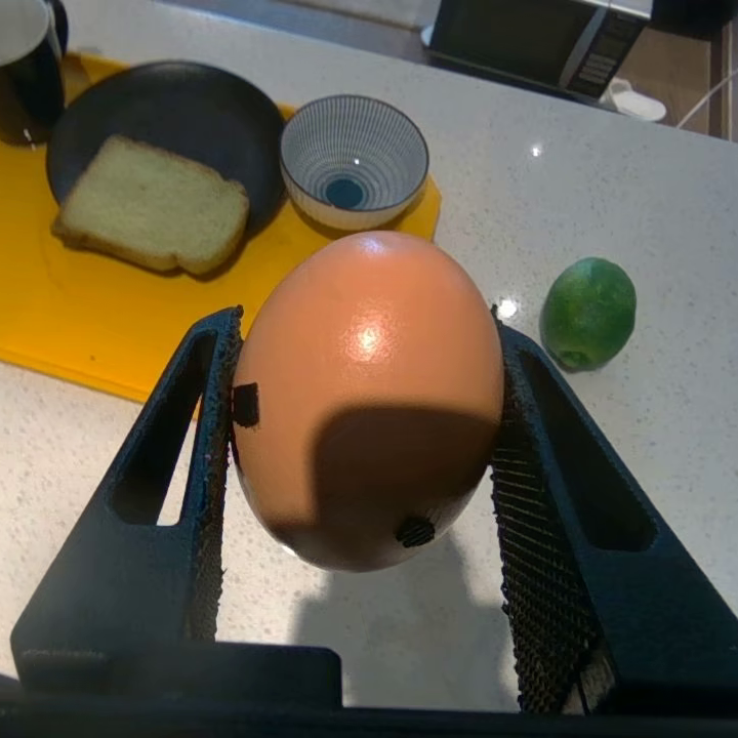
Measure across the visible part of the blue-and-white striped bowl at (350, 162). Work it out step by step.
Physical size ≈ 11.2 cm
Opposite edges: (281, 162), (427, 162)
Size in pixels = 427 - 281 = 146 px
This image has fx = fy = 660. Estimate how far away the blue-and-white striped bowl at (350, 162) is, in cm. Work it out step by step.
Depth = focal length × physical size / size in pixels = 660 × 11.2 / 146 = 50.6 cm
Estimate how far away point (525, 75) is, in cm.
168.9
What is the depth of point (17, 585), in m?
0.420
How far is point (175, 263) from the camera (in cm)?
49.8
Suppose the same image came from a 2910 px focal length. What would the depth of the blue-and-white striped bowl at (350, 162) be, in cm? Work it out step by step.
Depth = focal length × physical size / size in pixels = 2910 × 11.2 / 146 = 223.2 cm
